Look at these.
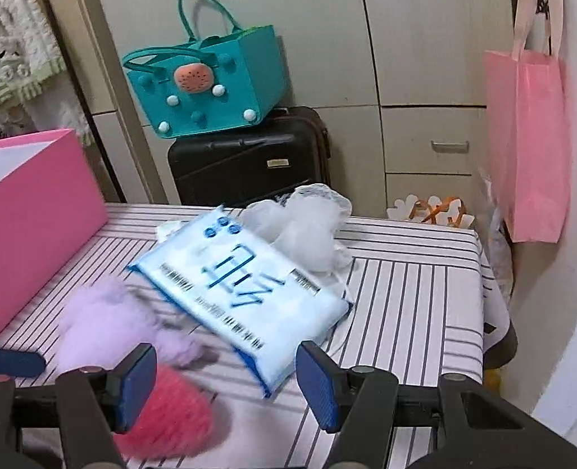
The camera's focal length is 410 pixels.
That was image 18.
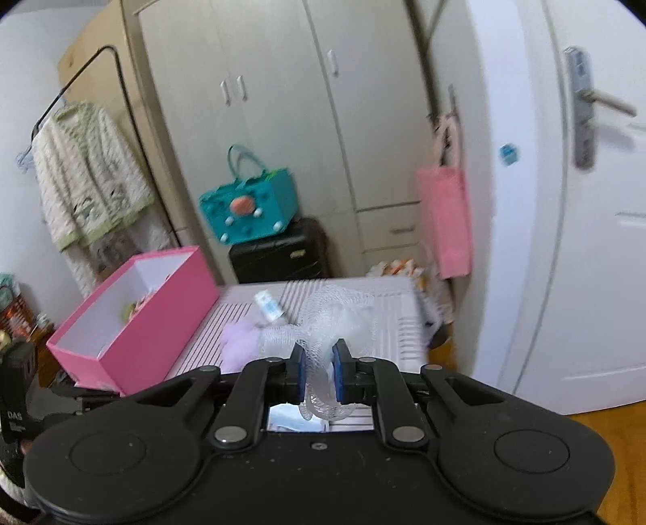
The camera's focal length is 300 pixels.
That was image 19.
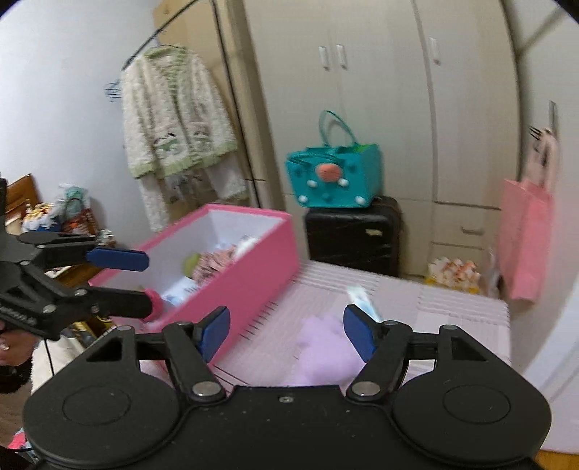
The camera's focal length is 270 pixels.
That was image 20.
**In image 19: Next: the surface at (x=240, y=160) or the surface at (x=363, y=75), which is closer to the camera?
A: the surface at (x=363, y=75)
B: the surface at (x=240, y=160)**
A

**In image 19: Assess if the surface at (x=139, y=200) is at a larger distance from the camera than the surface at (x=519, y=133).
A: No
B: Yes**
B

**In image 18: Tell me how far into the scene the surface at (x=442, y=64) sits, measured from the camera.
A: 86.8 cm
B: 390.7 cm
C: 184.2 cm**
A

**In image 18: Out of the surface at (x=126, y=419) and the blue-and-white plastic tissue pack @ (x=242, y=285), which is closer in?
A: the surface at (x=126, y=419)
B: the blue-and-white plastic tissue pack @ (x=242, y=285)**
A

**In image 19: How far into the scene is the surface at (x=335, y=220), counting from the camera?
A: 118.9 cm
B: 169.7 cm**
A

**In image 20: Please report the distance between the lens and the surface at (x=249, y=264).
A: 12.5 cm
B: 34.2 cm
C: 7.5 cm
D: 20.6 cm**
B

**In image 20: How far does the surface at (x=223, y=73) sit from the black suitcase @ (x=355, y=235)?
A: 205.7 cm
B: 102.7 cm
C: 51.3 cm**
B

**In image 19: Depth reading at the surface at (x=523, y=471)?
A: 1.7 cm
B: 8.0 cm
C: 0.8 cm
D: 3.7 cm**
D

